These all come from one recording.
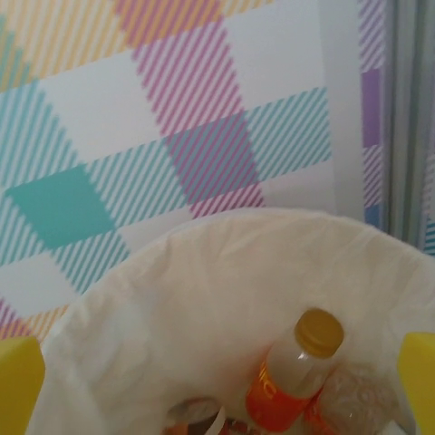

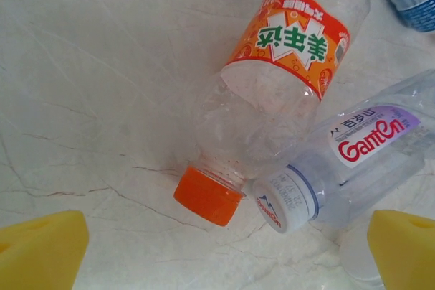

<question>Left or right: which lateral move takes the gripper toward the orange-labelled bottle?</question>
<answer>right</answer>
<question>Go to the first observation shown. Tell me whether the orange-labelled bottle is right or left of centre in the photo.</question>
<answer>right</answer>
